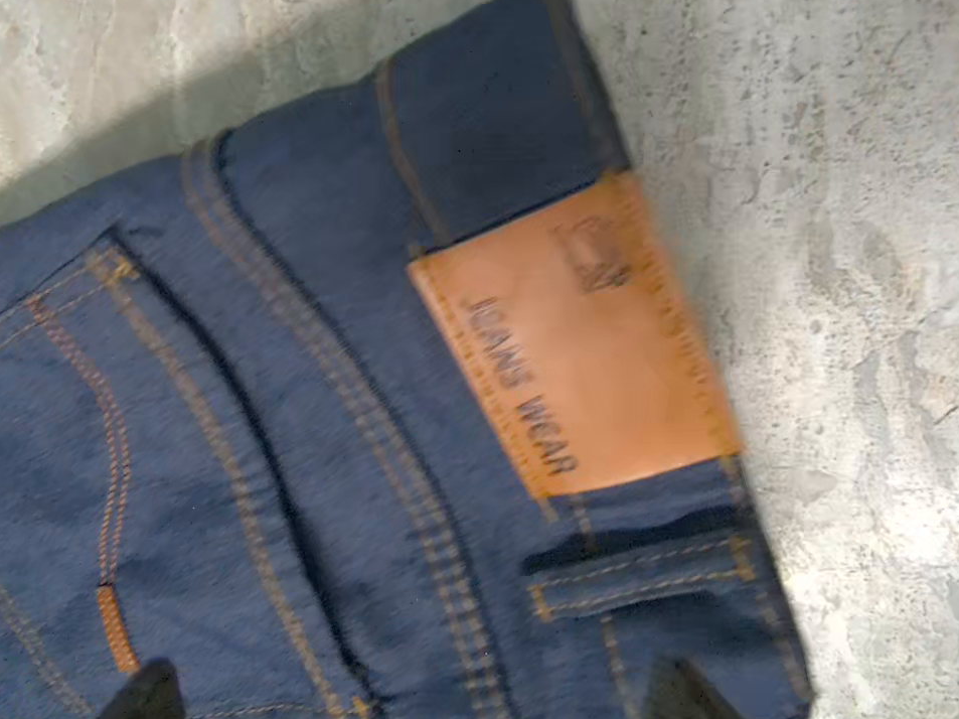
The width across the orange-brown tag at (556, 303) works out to 5.5 cm.
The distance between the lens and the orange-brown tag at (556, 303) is 16.5 cm.
